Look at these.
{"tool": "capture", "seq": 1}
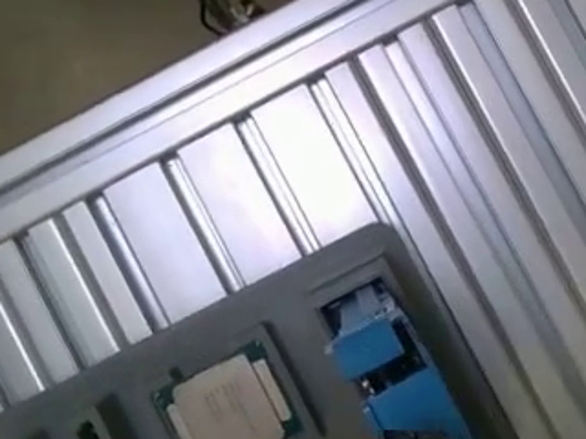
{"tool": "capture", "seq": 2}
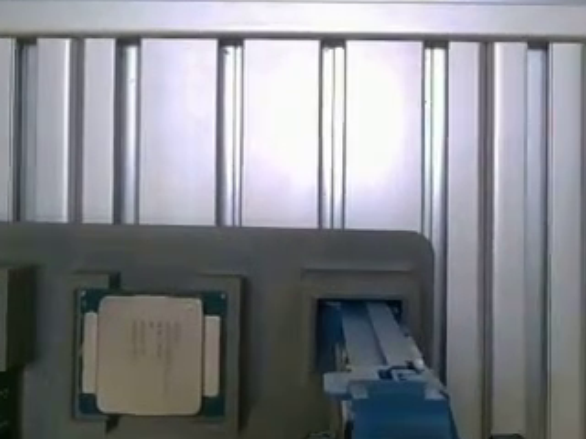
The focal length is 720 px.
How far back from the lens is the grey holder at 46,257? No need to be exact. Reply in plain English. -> The grey holder at 46,257 lies at roughly 11 inches from the camera.
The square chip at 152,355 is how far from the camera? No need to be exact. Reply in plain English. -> From where the picture was taken, the square chip at 152,355 is about 10 inches away.
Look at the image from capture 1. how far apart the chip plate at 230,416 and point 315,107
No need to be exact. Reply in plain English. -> Straight-line distance, the chip plate at 230,416 to point 315,107: 6 inches.
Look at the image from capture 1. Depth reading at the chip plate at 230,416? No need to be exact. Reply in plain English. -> From where the picture was taken, the chip plate at 230,416 is about 12 inches away.
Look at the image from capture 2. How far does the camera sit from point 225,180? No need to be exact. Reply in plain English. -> Along the camera's viewing axis, point 225,180 is 11 inches out.
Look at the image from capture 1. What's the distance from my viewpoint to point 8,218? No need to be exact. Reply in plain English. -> Point 8,218 sits 14 inches from the camera.
